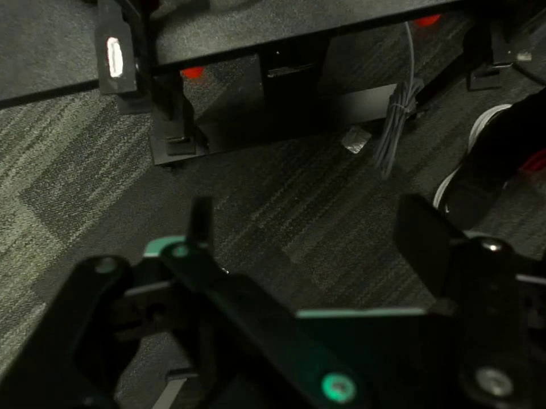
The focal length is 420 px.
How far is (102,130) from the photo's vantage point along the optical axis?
0.99m

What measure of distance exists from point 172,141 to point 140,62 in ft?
0.34

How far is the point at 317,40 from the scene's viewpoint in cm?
25.0

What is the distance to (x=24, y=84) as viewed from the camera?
9.58 inches

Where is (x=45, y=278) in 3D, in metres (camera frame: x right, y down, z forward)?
(-0.564, 0.182, 0.999)

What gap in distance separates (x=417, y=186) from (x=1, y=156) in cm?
101.3

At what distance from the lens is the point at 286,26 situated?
9.42 inches

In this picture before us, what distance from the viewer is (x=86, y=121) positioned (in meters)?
1.00

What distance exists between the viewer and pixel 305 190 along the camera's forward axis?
98.6cm

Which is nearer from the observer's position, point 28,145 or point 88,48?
point 88,48

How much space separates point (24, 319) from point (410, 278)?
939 millimetres

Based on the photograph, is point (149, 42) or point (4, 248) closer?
point (149, 42)

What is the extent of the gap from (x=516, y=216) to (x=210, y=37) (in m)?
0.95

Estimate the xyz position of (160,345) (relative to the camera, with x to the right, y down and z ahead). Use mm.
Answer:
(-273, 342, 994)

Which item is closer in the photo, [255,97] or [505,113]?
[505,113]

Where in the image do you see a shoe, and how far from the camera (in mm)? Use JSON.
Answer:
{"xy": [467, 199], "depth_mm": 929}

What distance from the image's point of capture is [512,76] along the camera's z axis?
976 millimetres

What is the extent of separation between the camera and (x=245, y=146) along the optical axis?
92.8cm
